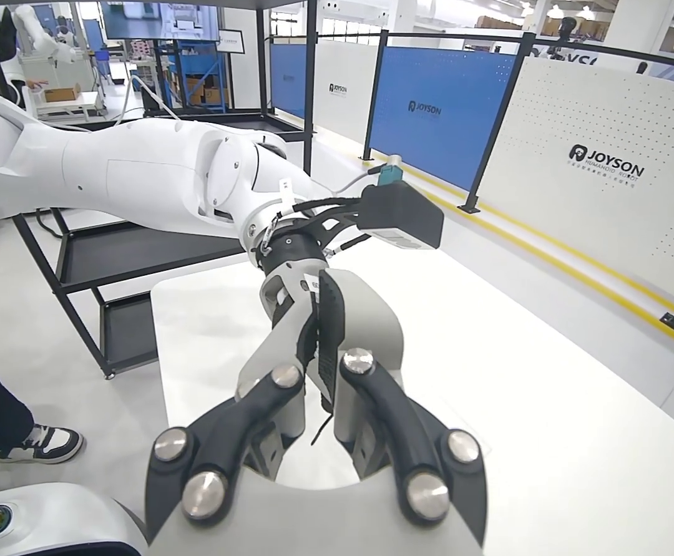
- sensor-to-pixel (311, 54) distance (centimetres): 71.9
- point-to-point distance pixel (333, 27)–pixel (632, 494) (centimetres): 678.9
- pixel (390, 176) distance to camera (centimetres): 20.0
